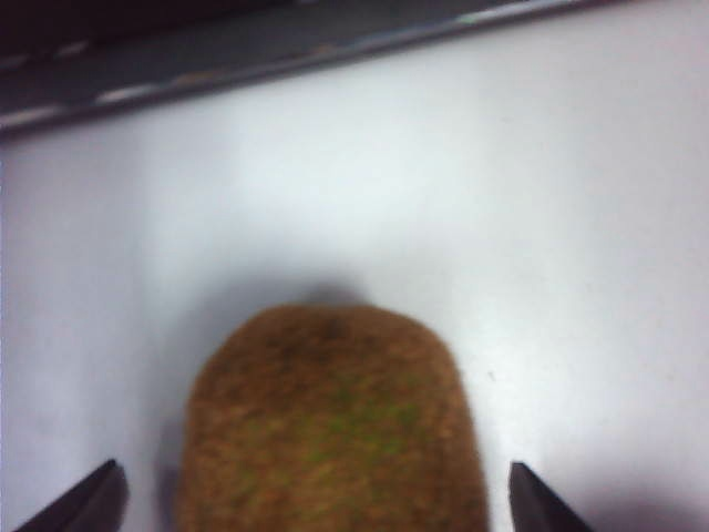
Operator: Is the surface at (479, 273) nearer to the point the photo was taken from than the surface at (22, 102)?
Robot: no
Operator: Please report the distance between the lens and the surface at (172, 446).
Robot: Maybe 11.1 cm.
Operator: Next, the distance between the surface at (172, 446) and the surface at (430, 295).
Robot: My estimate is 6.6 cm.
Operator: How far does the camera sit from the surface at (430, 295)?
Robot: Close to 11.7 cm.
